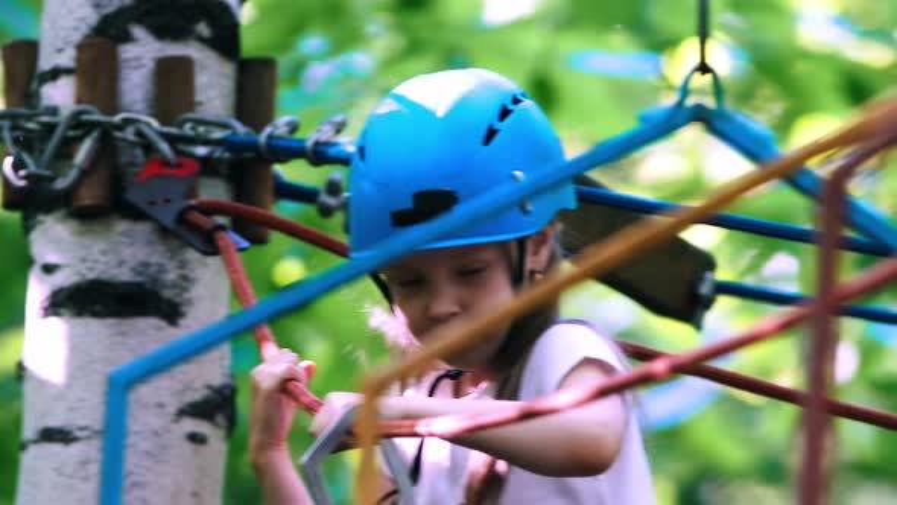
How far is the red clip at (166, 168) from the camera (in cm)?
743.9
